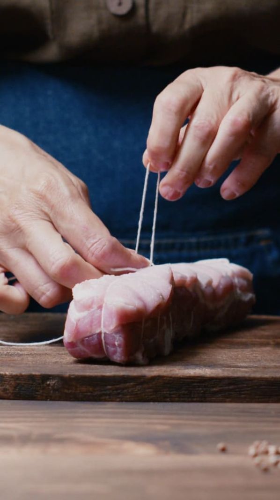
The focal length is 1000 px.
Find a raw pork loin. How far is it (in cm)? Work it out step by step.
Position in the image: (154, 309)
Edge pixels: (64, 333), (251, 284)
Size in pixels = sqrt((251 - 64)**2 + (333 - 284)**2) = 193 px
Actual size ~ 16.5 cm
Distance = focal length * actual size / size in pixels = 1000 * 16.5 / 193 = 85.5 cm
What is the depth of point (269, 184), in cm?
116.5
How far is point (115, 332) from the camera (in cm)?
81.6
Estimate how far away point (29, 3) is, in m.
1.042
